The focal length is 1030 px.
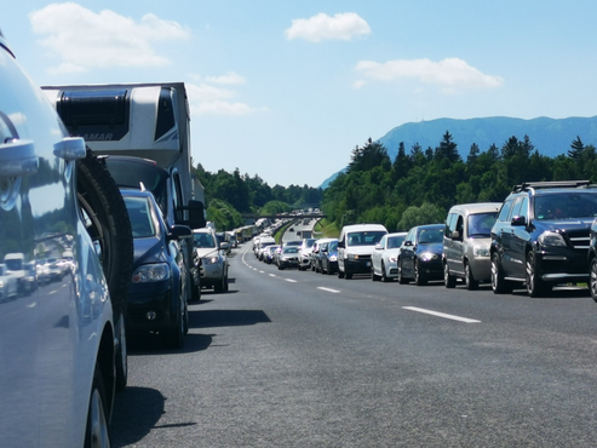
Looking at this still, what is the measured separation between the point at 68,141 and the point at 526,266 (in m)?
13.9

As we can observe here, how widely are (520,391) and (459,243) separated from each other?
14827 mm

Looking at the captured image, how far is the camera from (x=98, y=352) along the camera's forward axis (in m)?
4.04

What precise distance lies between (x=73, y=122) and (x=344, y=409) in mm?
10849

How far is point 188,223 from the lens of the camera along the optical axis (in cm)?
1451

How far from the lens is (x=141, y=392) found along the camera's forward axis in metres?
7.16

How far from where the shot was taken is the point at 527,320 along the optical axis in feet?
38.1

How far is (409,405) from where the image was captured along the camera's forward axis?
6139 mm

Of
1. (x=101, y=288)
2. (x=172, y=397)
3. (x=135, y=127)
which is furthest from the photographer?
(x=135, y=127)

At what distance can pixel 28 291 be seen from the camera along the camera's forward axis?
2.50 meters

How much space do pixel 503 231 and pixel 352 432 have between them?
523 inches

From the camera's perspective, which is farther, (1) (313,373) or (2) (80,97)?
(2) (80,97)

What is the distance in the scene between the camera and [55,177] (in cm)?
318

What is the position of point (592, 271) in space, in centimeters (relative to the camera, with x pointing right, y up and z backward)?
(419, -68, -1451)

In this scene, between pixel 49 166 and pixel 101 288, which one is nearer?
pixel 49 166

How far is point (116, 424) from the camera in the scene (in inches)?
236

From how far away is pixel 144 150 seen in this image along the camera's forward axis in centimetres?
1599

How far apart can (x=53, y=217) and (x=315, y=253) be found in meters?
45.4

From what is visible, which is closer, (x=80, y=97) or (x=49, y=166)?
(x=49, y=166)

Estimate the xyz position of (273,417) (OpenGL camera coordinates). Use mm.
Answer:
(-146, -1113, -5932)

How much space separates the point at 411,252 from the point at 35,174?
23.4 meters

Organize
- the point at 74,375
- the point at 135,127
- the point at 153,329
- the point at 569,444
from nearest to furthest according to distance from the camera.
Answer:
the point at 74,375 < the point at 569,444 < the point at 153,329 < the point at 135,127

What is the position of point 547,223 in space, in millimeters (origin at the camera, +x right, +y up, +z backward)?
(4009, 10, -16390)
